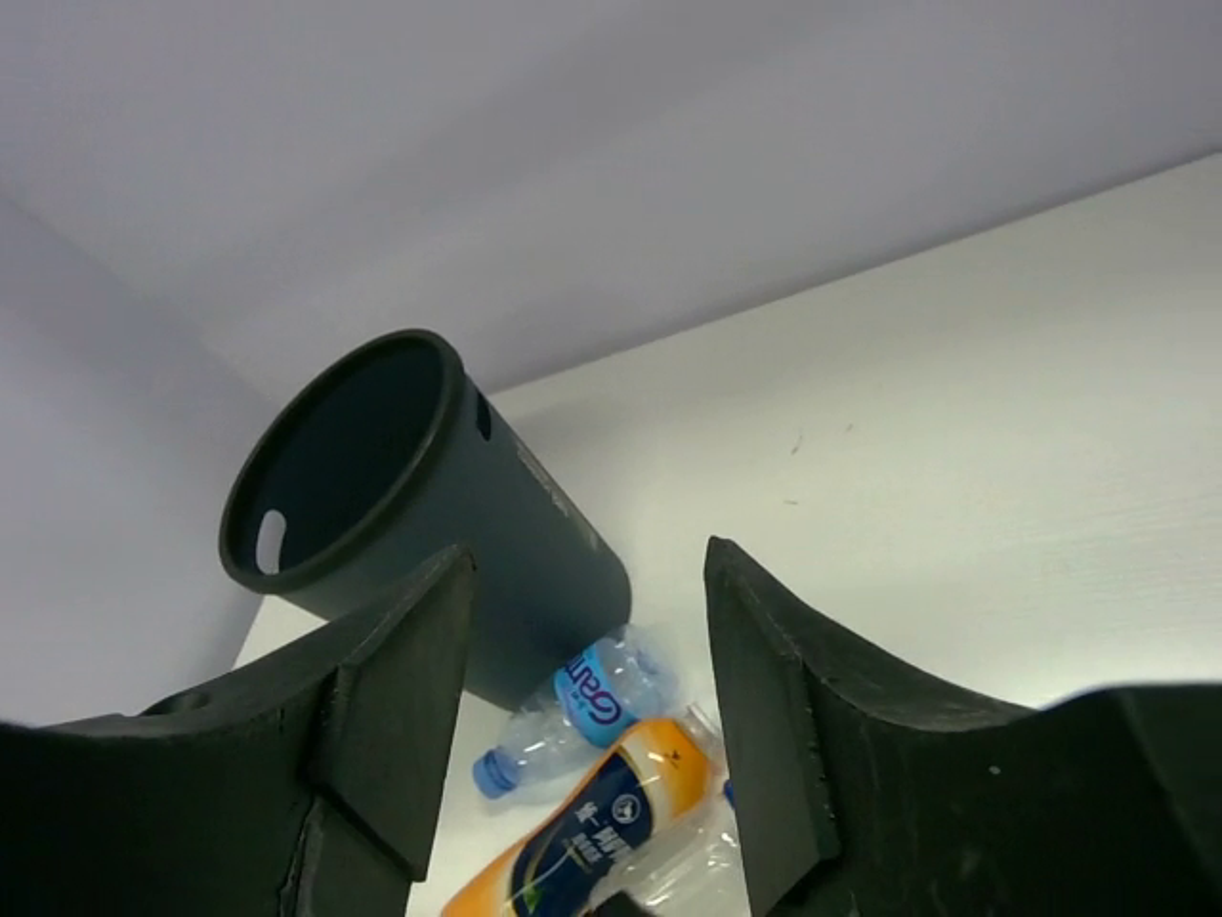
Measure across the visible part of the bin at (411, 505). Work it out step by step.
Actual span: about 16.3 cm
Opposite edges: (323, 618), (531, 453)
Span in the image = sqrt((531 - 323)^2 + (618 - 453)^2) = 265 px
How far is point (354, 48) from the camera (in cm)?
60.9
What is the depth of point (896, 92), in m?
0.57
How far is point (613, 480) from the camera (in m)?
0.69
